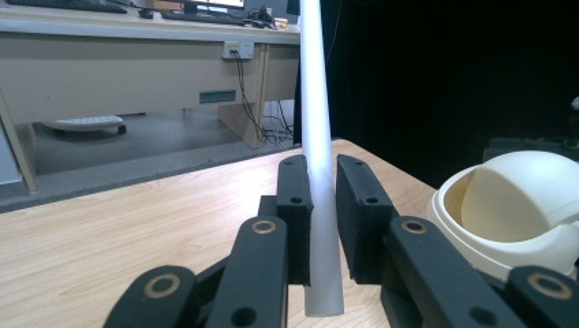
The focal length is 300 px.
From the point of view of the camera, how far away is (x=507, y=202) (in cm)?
29.4

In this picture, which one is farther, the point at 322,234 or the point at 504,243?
the point at 504,243

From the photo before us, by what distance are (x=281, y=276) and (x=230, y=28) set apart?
1649 millimetres

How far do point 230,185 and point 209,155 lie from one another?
1299 mm

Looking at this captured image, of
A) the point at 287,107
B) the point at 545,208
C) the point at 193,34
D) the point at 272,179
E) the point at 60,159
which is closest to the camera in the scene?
the point at 545,208

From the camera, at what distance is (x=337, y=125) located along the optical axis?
164.3 cm

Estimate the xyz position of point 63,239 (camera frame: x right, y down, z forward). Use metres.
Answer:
(-0.297, 0.099, 0.386)

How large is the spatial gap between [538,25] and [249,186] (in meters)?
0.970

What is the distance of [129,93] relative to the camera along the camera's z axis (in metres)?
1.357

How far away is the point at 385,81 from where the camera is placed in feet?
4.421

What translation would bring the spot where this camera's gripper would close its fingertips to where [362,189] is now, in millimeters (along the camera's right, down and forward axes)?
(11, 0, -30)

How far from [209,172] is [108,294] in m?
0.279

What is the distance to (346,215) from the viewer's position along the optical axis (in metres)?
0.088

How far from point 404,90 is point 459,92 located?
0.769 feet

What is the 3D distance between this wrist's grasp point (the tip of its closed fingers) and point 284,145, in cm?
191.5

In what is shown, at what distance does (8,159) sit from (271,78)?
1273 mm

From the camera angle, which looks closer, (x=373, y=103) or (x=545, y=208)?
(x=545, y=208)

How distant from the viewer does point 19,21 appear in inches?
40.26

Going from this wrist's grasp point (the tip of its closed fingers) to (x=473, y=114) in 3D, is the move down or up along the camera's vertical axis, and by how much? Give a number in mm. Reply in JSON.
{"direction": "up", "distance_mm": 188}

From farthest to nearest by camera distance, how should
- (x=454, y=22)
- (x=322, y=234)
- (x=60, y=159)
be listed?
(x=60, y=159)
(x=454, y=22)
(x=322, y=234)

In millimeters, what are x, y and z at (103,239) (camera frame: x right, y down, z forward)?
(-250, 101, 395)

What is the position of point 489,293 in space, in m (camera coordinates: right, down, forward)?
(0.034, 0.022, 0.050)

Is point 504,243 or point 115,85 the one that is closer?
point 504,243

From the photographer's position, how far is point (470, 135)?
108.8 cm

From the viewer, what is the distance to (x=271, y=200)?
8.9cm

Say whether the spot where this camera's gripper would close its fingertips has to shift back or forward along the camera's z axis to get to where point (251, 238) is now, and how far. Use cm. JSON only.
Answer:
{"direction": "back", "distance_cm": 4.8}

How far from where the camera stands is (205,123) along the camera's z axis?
2174 millimetres
